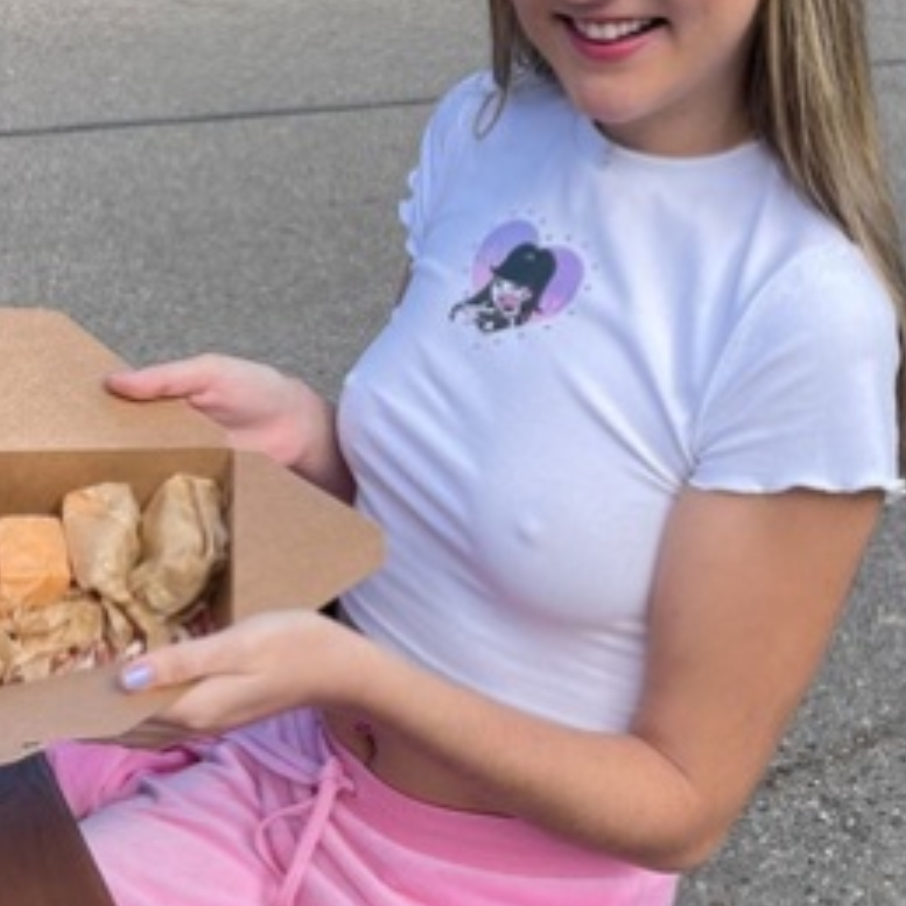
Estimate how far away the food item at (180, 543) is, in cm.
139.3
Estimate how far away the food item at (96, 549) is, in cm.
143.2
